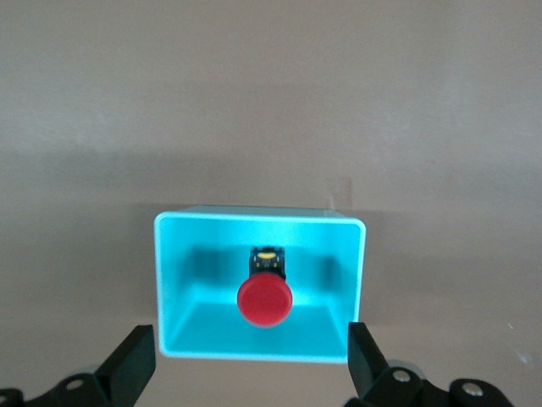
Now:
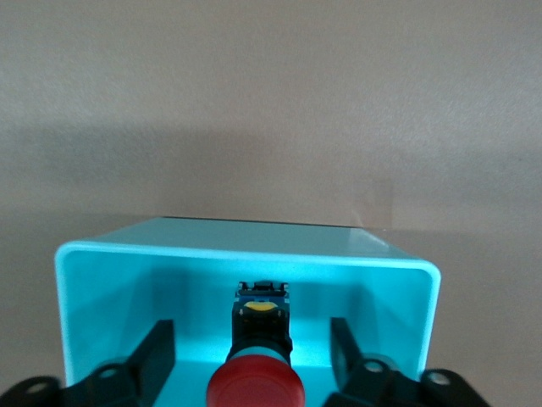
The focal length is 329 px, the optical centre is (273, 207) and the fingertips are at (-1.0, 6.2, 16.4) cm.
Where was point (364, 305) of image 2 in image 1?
[333, 267]
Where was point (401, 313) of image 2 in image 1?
[347, 264]
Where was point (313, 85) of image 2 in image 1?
[297, 119]
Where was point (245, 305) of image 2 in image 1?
[257, 255]
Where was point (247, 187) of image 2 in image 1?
[256, 185]
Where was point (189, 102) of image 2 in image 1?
[218, 131]
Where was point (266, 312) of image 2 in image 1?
[270, 259]
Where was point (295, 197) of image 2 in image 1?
[287, 191]
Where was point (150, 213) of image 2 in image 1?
[194, 202]
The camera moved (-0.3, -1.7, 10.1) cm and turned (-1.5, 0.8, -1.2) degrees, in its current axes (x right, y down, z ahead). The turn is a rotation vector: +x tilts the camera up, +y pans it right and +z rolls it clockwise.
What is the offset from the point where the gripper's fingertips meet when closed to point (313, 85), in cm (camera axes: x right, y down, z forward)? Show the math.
Match in image 1: (297, 119)
Lens distortion: small
Without the rotation = (297, 119) rotated by (1.5, -0.8, 1.2) degrees = (294, 110)
Disparity in y = 110 - 85 = 25 px
Pixels from centre = 110 - 207 = -97 px
Depth = (focal length · move down - pixels from centre · move ahead) / disparity = (329 · (-1.7) - (-97) · 10.1) / 25 = (-559.3 - (-979.7)) / 25 = 420.4 / 25 = 16.8 cm
Right of the camera = (x - centre x) · depth / focal length = (313 - 273) · 16.8 / 329 = 2.0 cm
Down from the camera = (y - centre y) · depth / focal length = (85 - 207) · 16.8 / 329 = -6.2 cm
From the fingertips = (right, down, depth) - fingertips = (2.0, -6.2, 16.8) - (-1.0, 6.2, 16.4) = (3.0, -12.4, 0.4) cm
Is that point where the fingertips would close? no
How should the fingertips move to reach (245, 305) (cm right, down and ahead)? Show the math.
Match in image 1: (257, 255)
Lens distortion: small
Without the rotation = (257, 255) rotated by (1.5, -0.8, 1.2) degrees = (252, 246)
Disparity in y = 246 - 305 = -59 px
Pixels from centre = 246 - 207 = 39 px
Depth = (focal length · move down - pixels from centre · move ahead) / disparity = (329 · (-1.7) - 39 · 10.1) / (-59) = (-559.3 - 393.9) / (-59) = -953.2 / (-59) = 16.2 cm
Right of the camera = (x - centre x) · depth / focal length = (245 - 273) · 16.2 / 329 = -1.4 cm
Down from the camera = (y - centre y) · depth / focal length = (305 - 207) · 16.2 / 329 = 4.8 cm
From the fingertips = (right, down, depth) - fingertips = (-1.4, 4.8, 16.2) - (-1.0, 6.2, 16.4) = (-0.4, -1.4, -0.2) cm
Is that point where the fingertips would close? maybe
